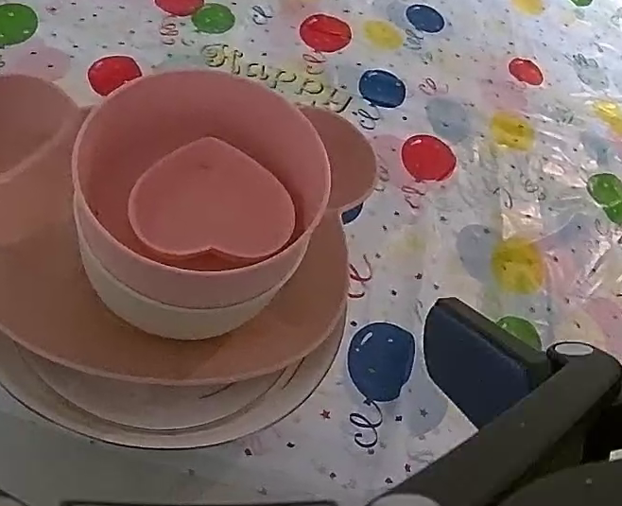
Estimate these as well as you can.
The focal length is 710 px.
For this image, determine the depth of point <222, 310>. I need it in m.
0.311 m
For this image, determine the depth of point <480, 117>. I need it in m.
0.561 m
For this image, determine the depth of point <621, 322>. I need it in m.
0.469 m
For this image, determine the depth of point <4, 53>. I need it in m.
0.464 m
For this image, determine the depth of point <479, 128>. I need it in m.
0.551 m
